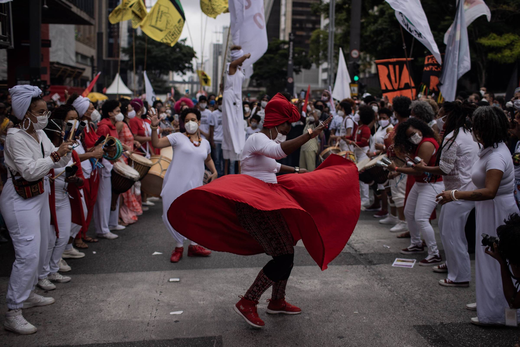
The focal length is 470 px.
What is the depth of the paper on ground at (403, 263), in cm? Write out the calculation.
Edge pixels: (393, 262), (415, 263)
Real span ≈ 28.7 cm
Apparent span = √((415 - 393)² + (263 - 262)²) = 22 px
Distance from the camera = focal length · real span / apparent span = 470 · 28.7 / 22 = 613.1 cm
